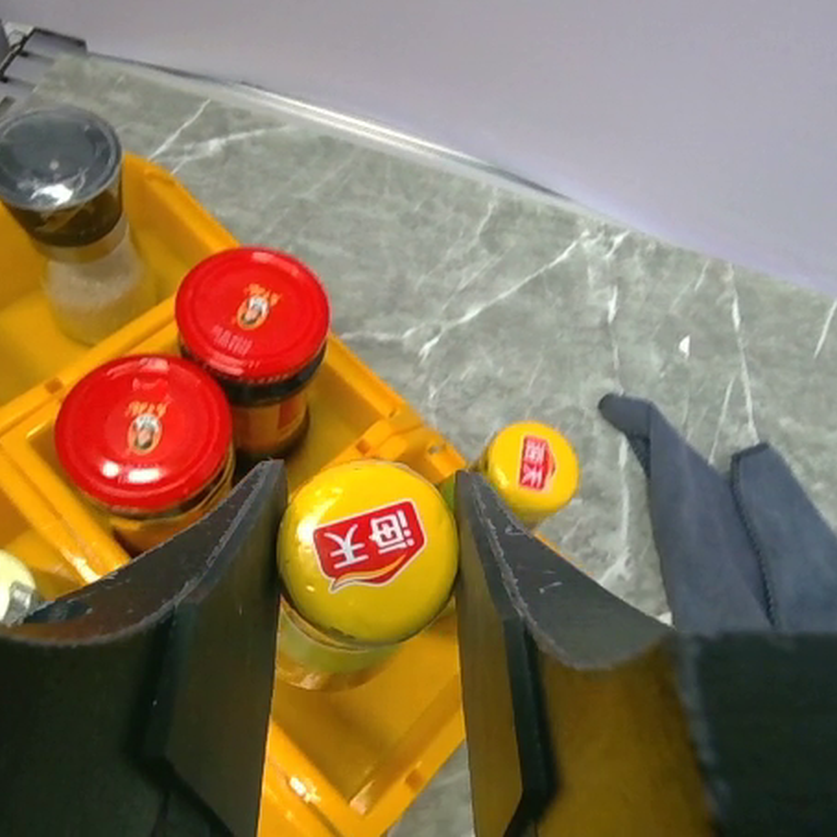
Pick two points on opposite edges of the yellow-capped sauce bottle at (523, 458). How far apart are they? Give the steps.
Real size ≈ 3.3 cm
Edge pixels: (498, 432), (567, 504)
Size in pixels = √((567 - 498)² + (504 - 432)²) = 100 px
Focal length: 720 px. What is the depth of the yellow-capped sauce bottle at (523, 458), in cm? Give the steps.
Depth = focal length · real size / size in pixels = 720 · 3.3 / 100 = 23.8 cm
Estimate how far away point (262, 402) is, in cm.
32.2
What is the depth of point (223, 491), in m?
0.312
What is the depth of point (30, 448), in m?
0.325
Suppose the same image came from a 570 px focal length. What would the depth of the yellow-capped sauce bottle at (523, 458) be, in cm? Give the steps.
Depth = focal length · real size / size in pixels = 570 · 3.3 / 100 = 18.8 cm
